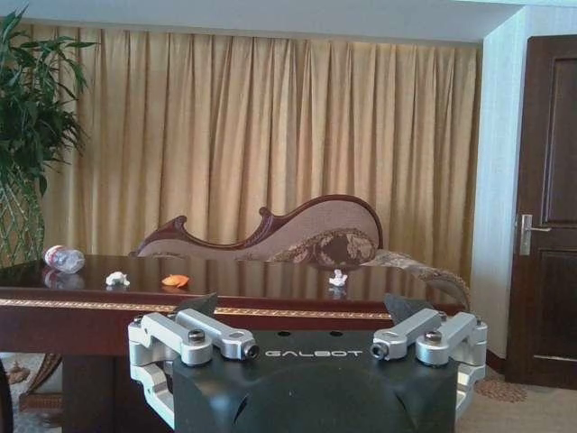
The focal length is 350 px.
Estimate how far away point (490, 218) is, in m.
2.32
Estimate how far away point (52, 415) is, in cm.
151.0
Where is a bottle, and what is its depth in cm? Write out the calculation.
Position in the image: (65, 259)
Opposite edges: (60, 271), (67, 248)
Size in pixels = sqrt((67 - 60)^2 + (271 - 248)^2) = 24 px
Physical size: about 6.3 cm
Distance = focal length * physical size / size in pixels = 350 * 6.3 / 24 = 91.9 cm
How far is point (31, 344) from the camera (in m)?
0.78
